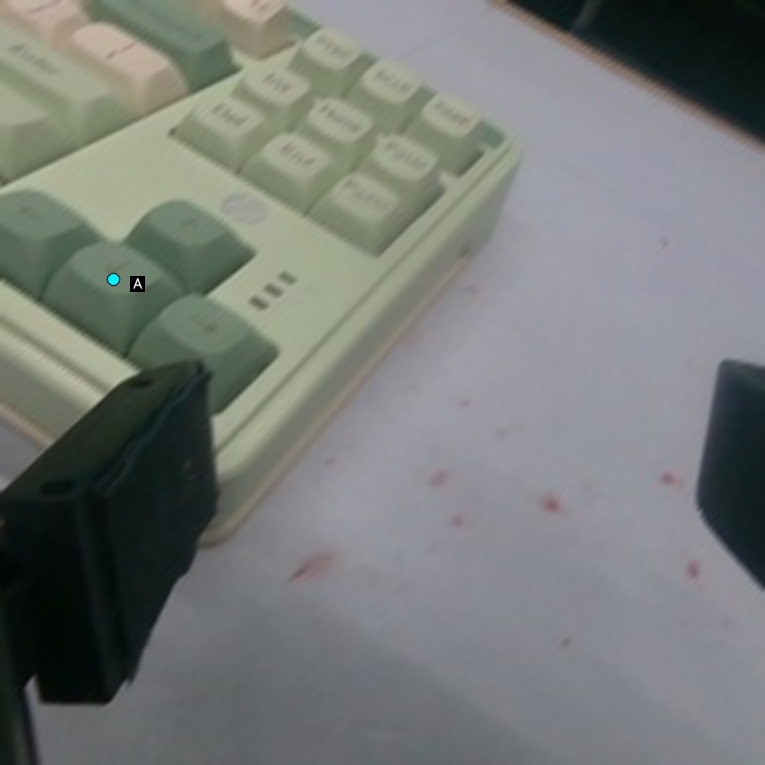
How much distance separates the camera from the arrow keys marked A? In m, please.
about 0.119 m
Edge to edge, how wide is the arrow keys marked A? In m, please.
about 0.016 m
